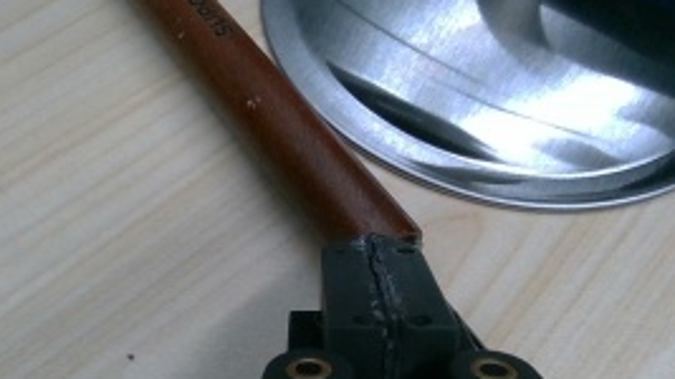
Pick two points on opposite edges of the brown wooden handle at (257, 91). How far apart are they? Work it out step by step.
Real span: about 1.4 cm
Edge pixels: (231, 115), (279, 73)
Span in pixels = sqrt((279 - 231)^2 + (115 - 73)^2) = 64 px
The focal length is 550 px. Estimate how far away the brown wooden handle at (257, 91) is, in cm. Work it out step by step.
Depth = focal length * real span / span in pixels = 550 * 1.4 / 64 = 12.0 cm
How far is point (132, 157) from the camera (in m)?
0.137
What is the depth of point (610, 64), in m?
0.153
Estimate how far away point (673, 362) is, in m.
0.118
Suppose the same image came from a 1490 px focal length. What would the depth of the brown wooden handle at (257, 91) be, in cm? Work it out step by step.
Depth = focal length * real span / span in pixels = 1490 * 1.4 / 64 = 32.6 cm
